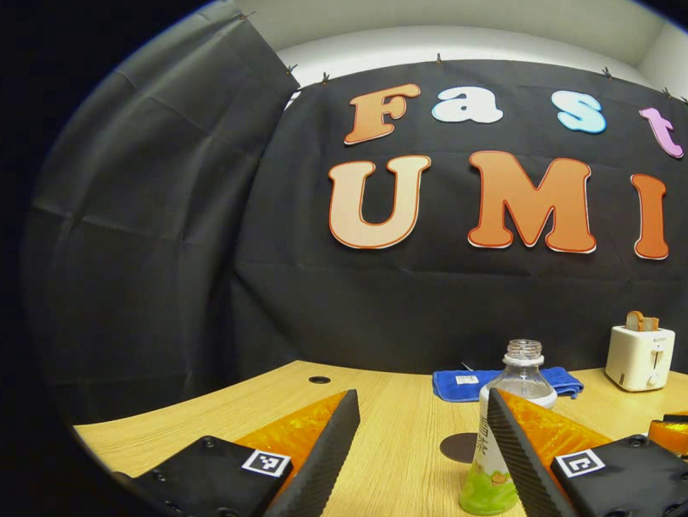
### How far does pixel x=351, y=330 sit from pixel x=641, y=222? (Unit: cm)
91.7 cm.

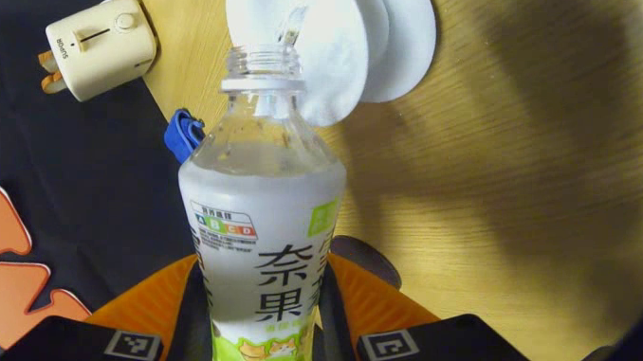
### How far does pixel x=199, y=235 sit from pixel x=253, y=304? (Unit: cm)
3.7 cm.

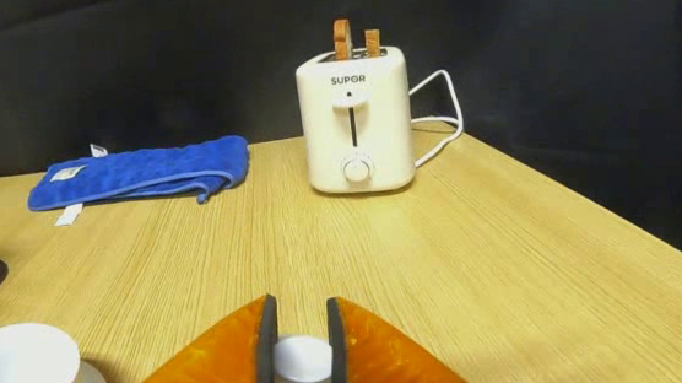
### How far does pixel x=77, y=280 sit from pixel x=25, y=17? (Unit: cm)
56.0 cm.

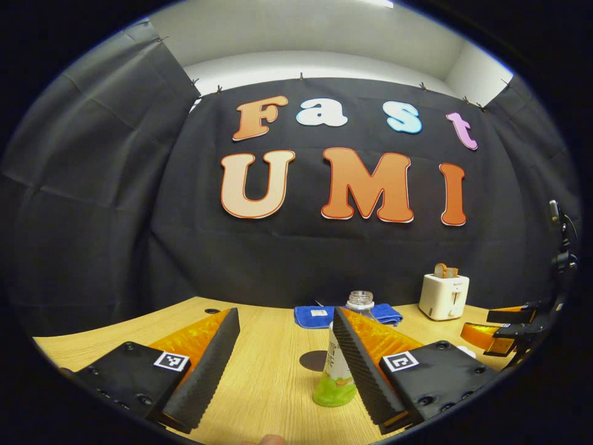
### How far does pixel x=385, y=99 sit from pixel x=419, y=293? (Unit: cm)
101.2 cm.

